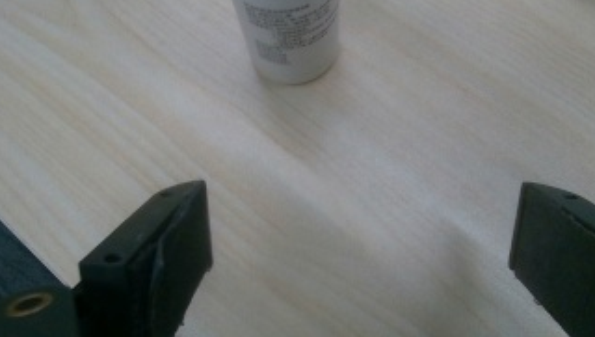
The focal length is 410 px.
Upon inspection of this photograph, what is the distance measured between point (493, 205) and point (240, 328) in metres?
0.08

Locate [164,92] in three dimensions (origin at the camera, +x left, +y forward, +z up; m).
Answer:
(0.044, 0.137, 0.025)

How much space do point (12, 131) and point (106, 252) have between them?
0.10 m

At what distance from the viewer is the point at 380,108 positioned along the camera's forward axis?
12.9 cm

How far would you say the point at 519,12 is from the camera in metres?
0.14

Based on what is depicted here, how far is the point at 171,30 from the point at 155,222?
3.64 inches

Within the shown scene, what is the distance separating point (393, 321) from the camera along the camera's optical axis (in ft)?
0.36

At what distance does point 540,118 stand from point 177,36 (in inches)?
4.89

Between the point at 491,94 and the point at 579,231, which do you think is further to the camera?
the point at 491,94

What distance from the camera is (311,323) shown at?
0.11m

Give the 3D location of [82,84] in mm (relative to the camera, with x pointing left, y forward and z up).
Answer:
(72, 141, 28)

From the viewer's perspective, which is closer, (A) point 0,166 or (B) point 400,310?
(B) point 400,310

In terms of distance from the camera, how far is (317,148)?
0.415 feet

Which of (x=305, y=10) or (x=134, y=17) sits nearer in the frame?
(x=305, y=10)

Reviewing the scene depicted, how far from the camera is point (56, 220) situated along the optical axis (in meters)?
0.13

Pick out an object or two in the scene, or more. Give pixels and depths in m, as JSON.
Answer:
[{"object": "small white bottle", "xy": [289, 12], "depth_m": 0.100}]

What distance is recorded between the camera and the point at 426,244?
0.12m

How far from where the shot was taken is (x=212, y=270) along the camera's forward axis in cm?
11.8
